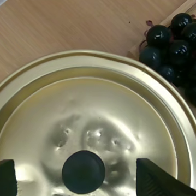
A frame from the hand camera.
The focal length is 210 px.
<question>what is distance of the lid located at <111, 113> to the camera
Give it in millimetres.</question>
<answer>About 151mm</answer>
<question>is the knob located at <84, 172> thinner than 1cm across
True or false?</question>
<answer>False</answer>
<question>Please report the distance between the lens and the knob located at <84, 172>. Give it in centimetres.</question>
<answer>About 13.6cm</answer>
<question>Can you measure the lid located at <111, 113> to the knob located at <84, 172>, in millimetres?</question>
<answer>About 45mm</answer>
